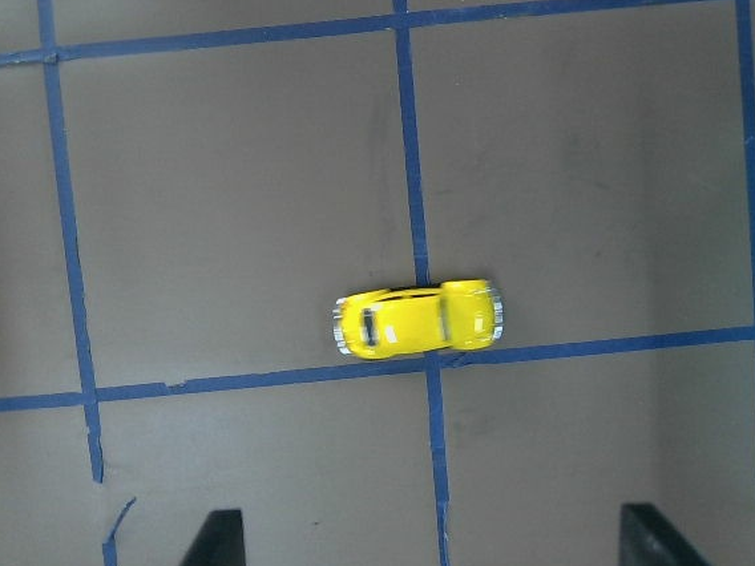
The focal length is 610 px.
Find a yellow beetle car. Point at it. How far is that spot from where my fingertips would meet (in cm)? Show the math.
Where the fingertips would meet: at (428, 524), depth ≈ 16.0 cm
Yellow beetle car: at (386, 323), depth ≈ 40.8 cm
Ahead = object depth - fingertip depth = 40.8 - 16.0 = 24.8 cm
Right of the fingertips ≈ -1.1 cm
Down from the fingertips ≈ -4.0 cm
Total distance = √(ahead² + right² + down²) = √(24.8² + (-1.1)² + (-4.0)²) = 25.1 cm
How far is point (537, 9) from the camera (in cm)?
41.9
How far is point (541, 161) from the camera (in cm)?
42.8
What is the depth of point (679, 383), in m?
0.441
